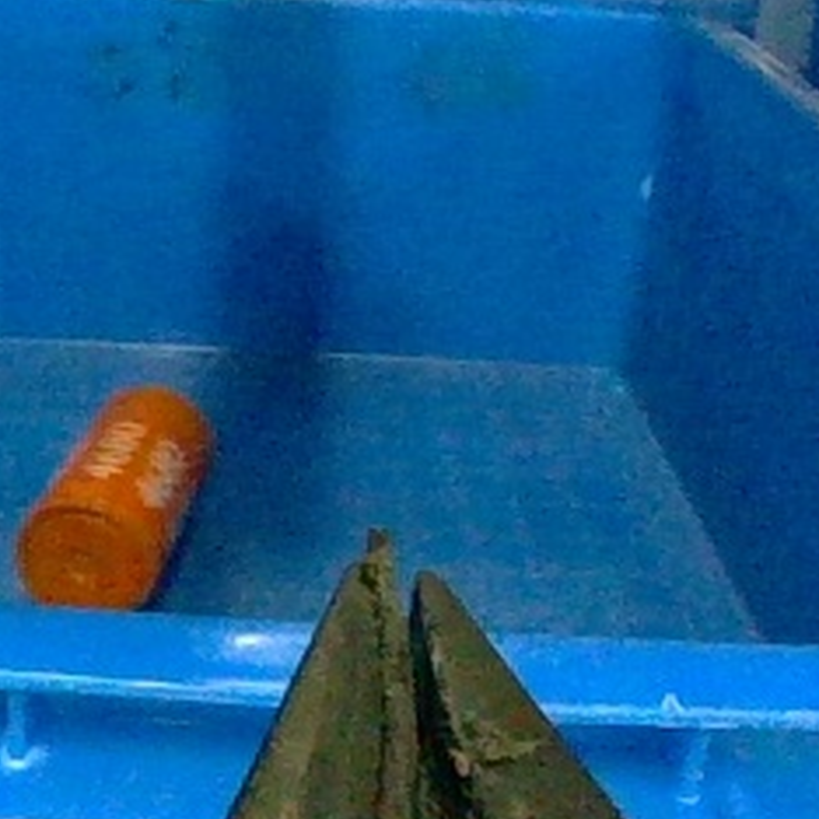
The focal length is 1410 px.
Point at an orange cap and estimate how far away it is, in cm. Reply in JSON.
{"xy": [120, 498], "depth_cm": 43.1}
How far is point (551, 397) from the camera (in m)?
0.581
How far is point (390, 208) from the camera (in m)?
0.583
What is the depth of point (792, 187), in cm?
43.3
